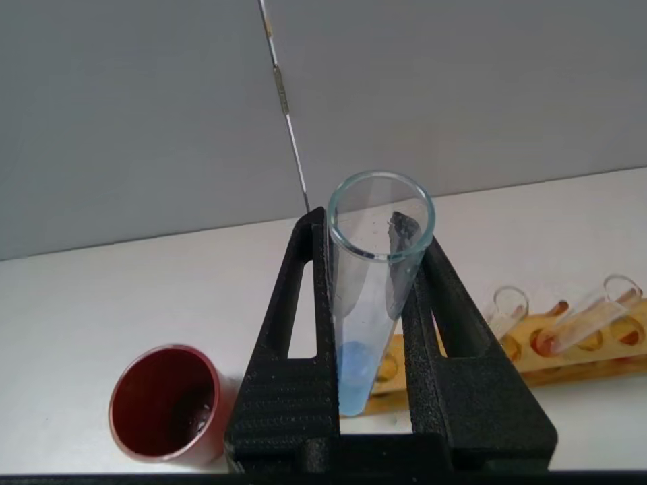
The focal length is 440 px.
[request] How far into the scene is pixel (466, 447), counting from the camera?
[reply] Approximately 6.6cm
[request] How far into the scene is pixel (586, 252), counting from the camera?
[reply] Approximately 44.6cm
[request] How far into the scene is pixel (346, 135), counting from the camera?
[reply] Approximately 40.0cm
[request] How far into the scene is pixel (219, 114), counting from the camera?
[reply] Approximately 36.2cm
[request] How far into the scene is pixel (36, 206), counting from the camera?
[reply] Approximately 43.7cm
[request] How far into the scene is pixel (558, 38), counting from the camera?
[reply] Approximately 33.3cm
[request] For this image, determine the depth of pixel (172, 31).
[reply] Approximately 29.5cm
